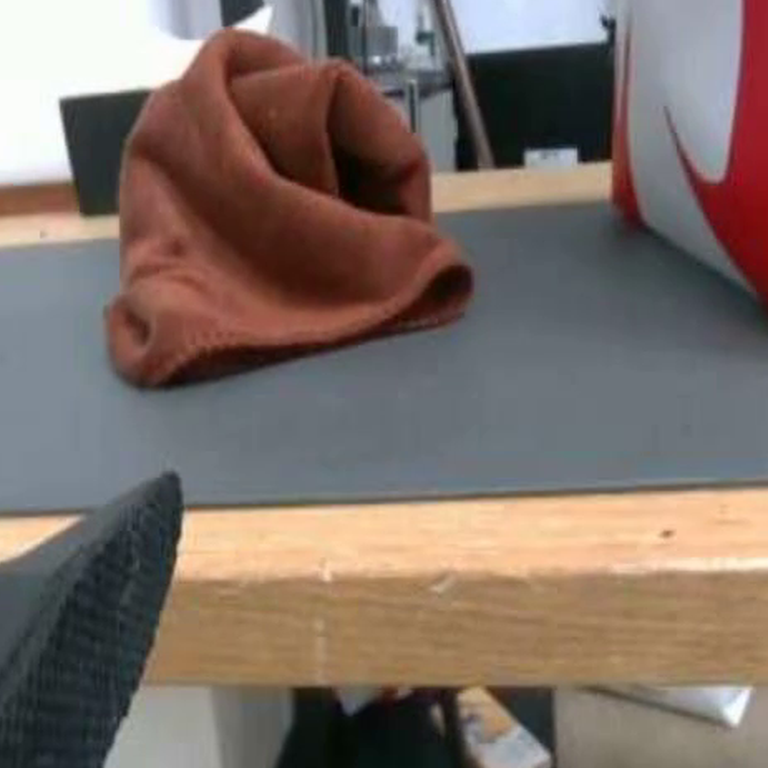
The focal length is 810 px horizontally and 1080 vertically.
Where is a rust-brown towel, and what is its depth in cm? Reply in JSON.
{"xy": [281, 238], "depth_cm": 31.6}
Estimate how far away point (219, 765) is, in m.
1.072
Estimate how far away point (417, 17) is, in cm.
251.6
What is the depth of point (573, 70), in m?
2.702
